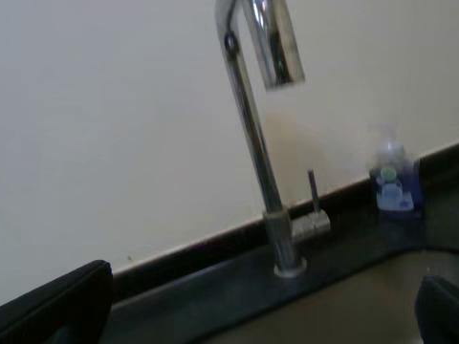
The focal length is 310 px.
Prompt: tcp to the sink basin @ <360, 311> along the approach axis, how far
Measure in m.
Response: 0.181 meters

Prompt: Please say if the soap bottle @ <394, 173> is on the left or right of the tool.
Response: right

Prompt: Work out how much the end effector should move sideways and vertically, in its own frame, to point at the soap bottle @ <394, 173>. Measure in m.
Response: right: 0.196 meters, down: 0.156 meters

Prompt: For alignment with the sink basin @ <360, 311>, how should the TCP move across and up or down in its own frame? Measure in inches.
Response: right: 4.3 inches, down: 9.7 inches

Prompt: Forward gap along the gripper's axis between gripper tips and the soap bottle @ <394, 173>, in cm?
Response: 36.4 centimeters

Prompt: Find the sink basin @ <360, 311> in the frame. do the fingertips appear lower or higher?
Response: higher

